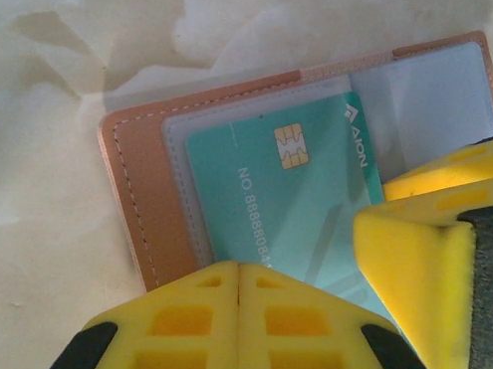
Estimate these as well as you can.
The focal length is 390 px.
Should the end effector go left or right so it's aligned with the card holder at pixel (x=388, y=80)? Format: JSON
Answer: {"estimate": "right"}
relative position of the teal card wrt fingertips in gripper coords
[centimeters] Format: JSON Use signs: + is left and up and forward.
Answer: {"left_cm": -1.2, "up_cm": 1.8, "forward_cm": 1.9}
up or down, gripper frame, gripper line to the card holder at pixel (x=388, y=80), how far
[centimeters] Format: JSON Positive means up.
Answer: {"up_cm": 3.4}
